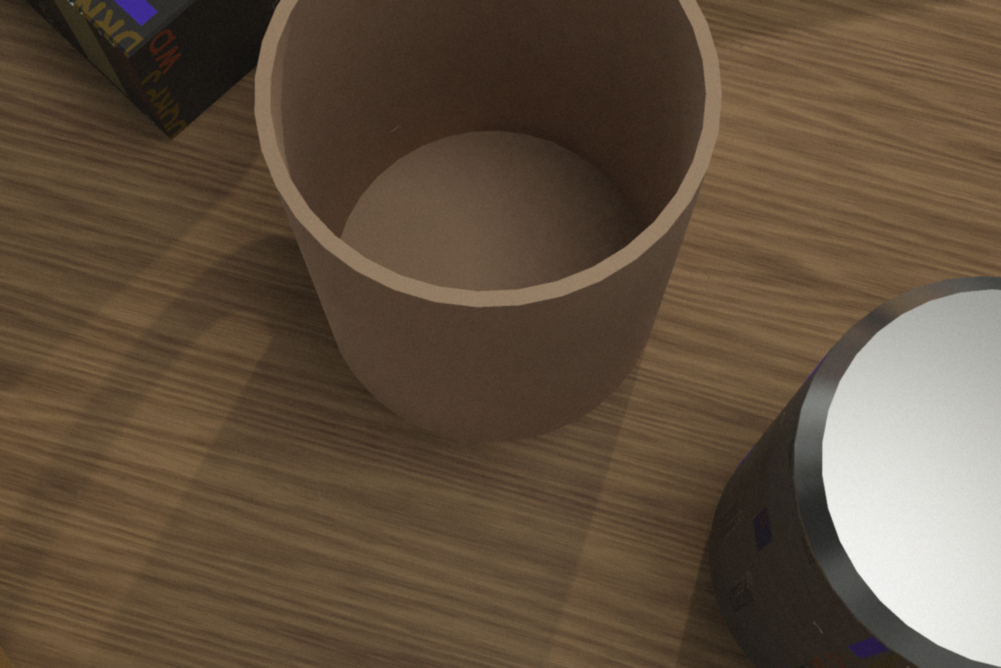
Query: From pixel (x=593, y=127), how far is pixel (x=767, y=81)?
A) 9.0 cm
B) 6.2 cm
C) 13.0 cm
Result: B)
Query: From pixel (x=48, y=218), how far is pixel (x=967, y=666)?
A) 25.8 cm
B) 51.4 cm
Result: A)
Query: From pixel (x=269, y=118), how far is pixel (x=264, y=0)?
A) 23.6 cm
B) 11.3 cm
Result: B)
